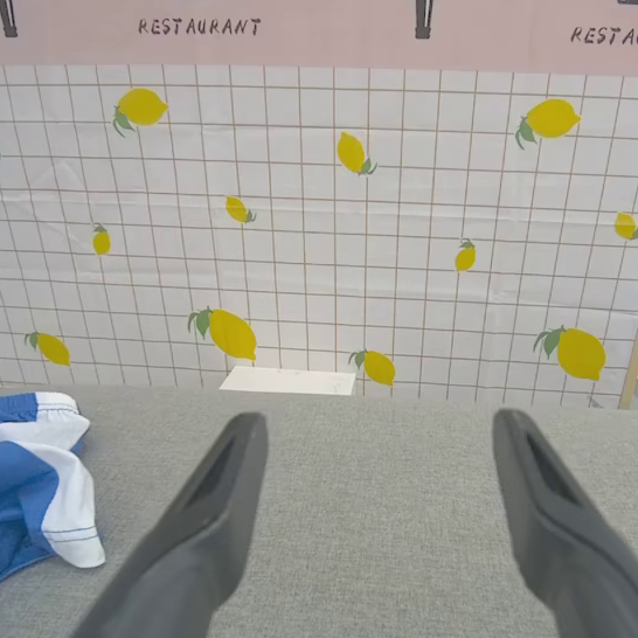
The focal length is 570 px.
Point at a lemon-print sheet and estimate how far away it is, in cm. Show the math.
Location: (174, 221)
Endpoints: (265, 365), (274, 67)
Size in pixels = √((274 − 265)² + (365 − 67)²) = 298 px
True size ≈ 45.4 cm
Depth = focal length × true size ÷ size in pixels = 570 × 45.4 ÷ 298 = 86.8 cm
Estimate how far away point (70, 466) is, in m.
0.284
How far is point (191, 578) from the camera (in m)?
0.074
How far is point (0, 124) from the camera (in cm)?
84.4
